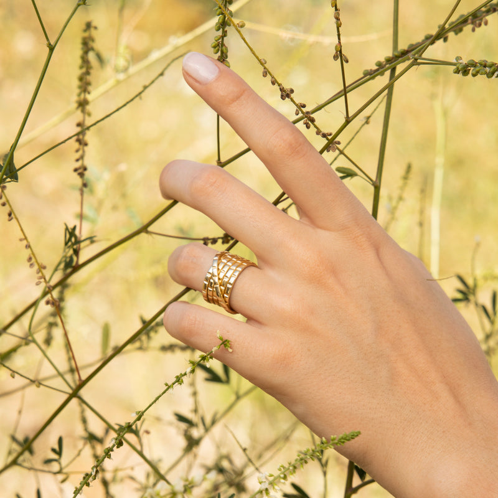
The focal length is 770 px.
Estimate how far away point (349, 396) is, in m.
0.252
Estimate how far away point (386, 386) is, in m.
0.255
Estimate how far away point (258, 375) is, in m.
0.258
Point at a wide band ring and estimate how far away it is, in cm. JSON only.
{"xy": [223, 278], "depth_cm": 26.8}
